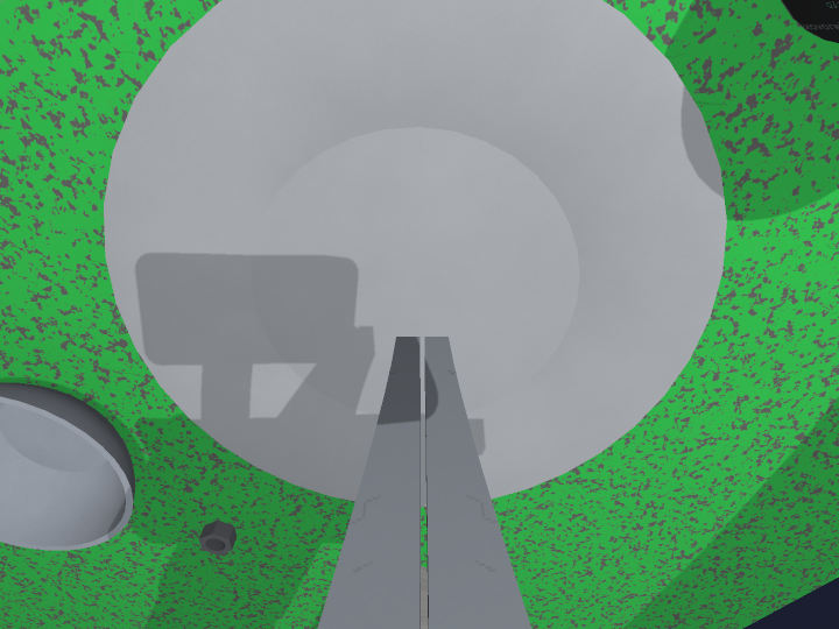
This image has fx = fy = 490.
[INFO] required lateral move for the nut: Left.
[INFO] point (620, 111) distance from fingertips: 0.102 metres.
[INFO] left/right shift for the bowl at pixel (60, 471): Left 0.177 metres.
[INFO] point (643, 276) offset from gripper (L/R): Right 0.081 metres.
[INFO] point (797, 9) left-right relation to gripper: Right.
